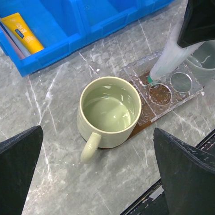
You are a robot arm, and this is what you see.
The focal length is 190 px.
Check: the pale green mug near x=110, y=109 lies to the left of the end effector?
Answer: no
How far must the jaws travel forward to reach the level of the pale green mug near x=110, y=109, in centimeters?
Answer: roughly 14.7 cm
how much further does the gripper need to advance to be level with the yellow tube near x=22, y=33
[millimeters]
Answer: roughly 308 mm
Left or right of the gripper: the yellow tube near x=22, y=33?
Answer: left
